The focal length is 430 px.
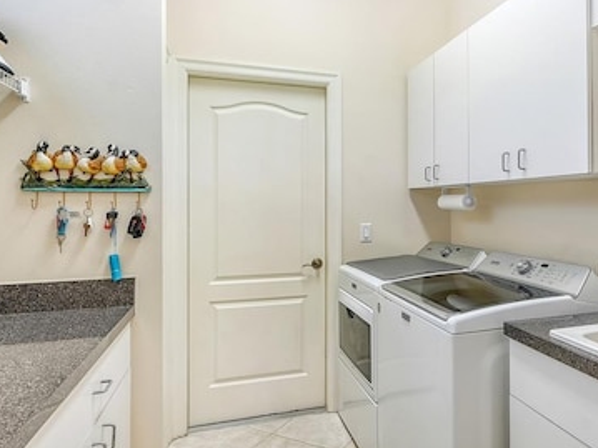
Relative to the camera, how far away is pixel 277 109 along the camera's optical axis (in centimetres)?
265

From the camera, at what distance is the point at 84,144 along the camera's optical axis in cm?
168

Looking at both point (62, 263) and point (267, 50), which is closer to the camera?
point (62, 263)

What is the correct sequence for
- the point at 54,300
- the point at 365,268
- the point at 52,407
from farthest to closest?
the point at 365,268 → the point at 54,300 → the point at 52,407

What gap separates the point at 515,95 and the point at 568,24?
321mm

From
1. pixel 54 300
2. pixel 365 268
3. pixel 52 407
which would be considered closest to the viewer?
pixel 52 407

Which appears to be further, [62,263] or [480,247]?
[480,247]

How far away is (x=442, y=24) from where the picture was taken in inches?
106

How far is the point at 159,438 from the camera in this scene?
1.78 metres

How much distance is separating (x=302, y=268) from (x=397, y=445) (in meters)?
1.19

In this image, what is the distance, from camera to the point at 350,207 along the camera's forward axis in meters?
2.62

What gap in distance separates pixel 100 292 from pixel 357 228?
4.63 feet

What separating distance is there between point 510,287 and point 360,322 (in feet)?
2.62

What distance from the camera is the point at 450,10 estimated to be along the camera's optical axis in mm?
2666

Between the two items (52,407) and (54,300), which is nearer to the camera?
(52,407)

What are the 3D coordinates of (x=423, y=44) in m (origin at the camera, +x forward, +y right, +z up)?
(2.67, 0.82, 1.17)

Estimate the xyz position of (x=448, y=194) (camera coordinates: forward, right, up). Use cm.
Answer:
(259, 95, 19)

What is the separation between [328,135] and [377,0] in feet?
2.99

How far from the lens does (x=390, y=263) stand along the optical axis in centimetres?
237

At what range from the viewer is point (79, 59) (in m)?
1.67

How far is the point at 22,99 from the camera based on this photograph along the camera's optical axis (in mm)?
1643

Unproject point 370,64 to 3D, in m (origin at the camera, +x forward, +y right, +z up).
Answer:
(2.61, 0.46, 0.99)

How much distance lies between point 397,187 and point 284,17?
1209mm
